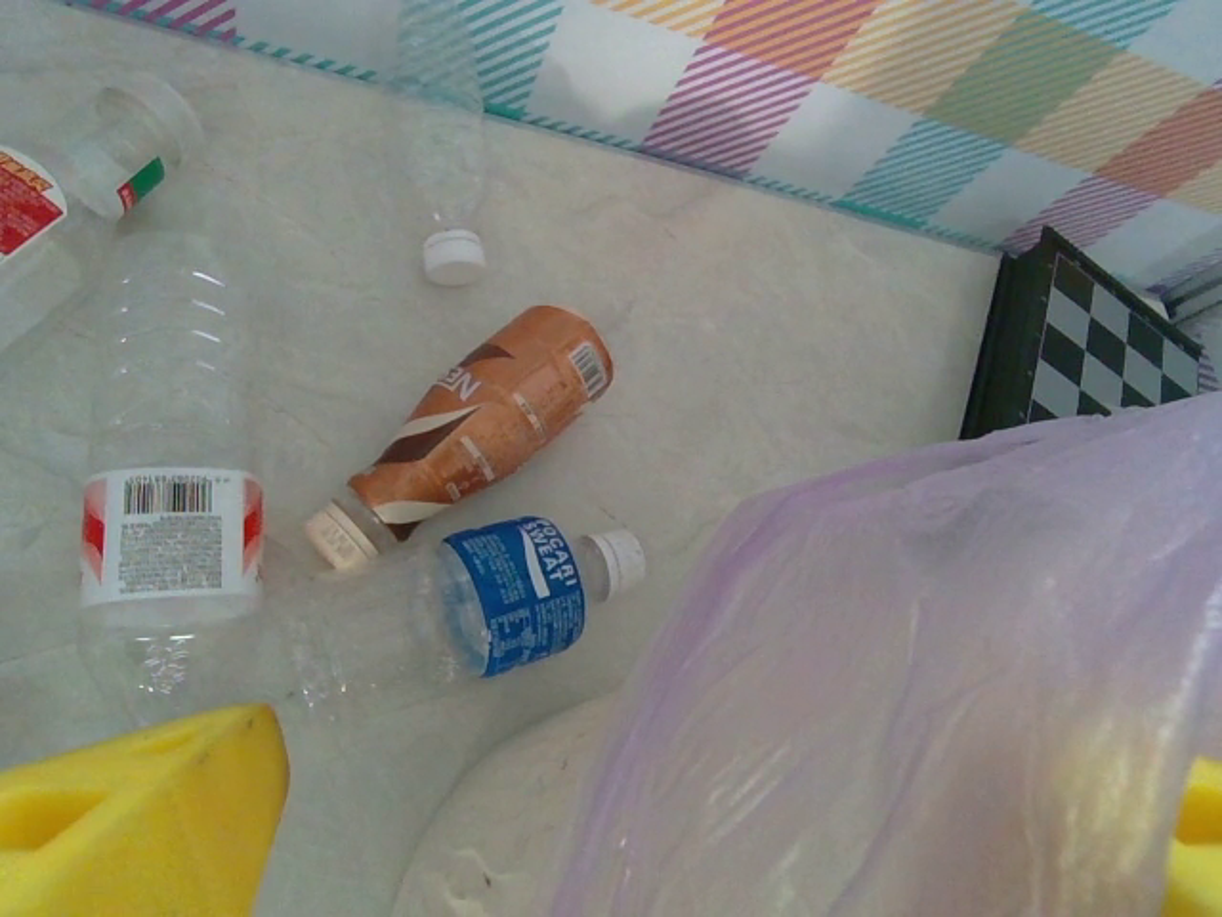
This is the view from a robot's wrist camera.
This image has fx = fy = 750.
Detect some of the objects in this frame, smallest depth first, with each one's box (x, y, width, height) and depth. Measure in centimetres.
- clear plastic bottle: [78, 231, 185, 491], 26.8 cm
- clear plastic bottle: [0, 75, 202, 277], 29.8 cm
- clear plastic bottle: [263, 518, 382, 198], 34.7 cm
- brown bottle: [306, 306, 307, 263], 34.8 cm
- clear plastic bottle: [388, 0, 99, 287], 44.5 cm
- black and white checkered box: [1029, 256, 170, 164], 56.8 cm

